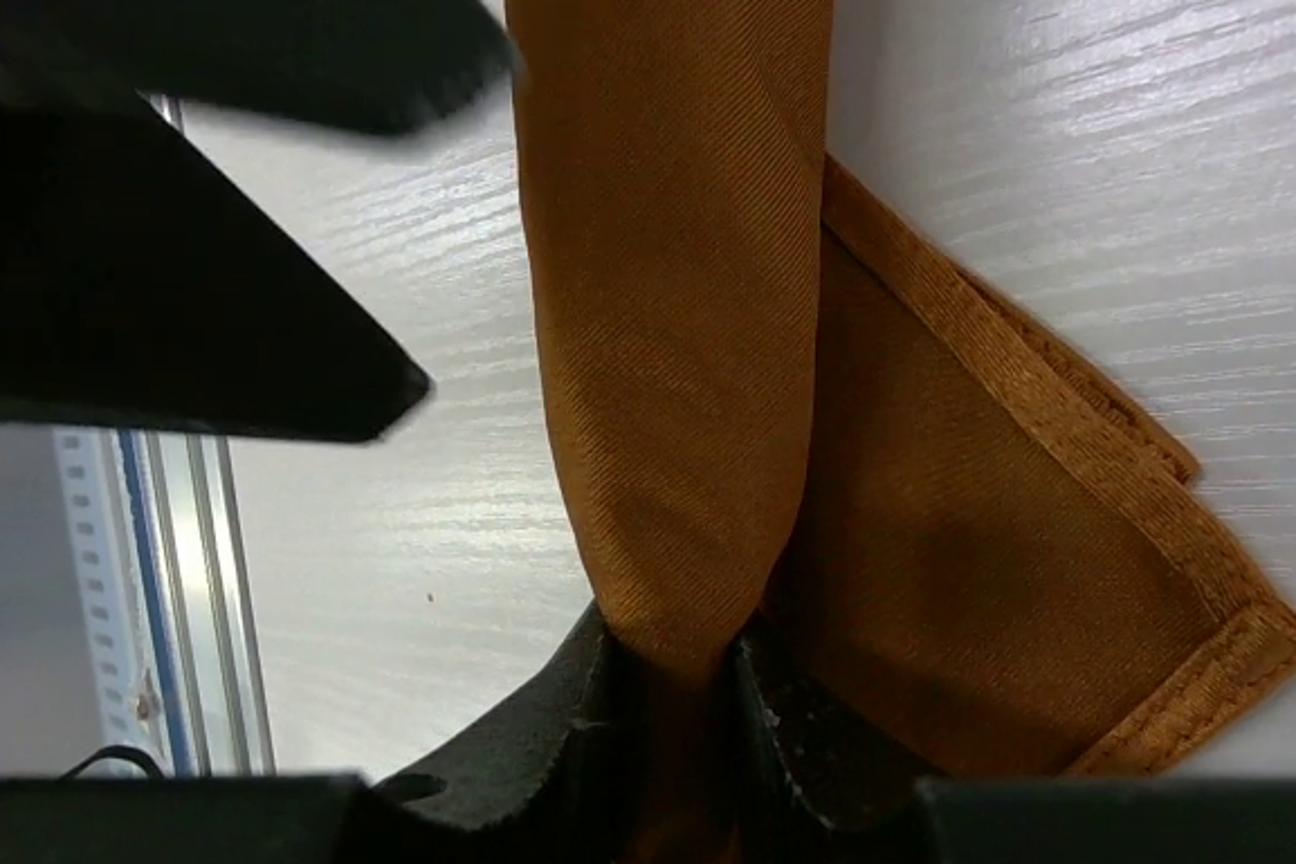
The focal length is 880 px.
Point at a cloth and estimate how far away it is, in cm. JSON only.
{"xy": [811, 427], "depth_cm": 13.1}
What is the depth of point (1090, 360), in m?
0.111
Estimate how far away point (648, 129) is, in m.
0.108
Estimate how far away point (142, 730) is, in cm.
32.2
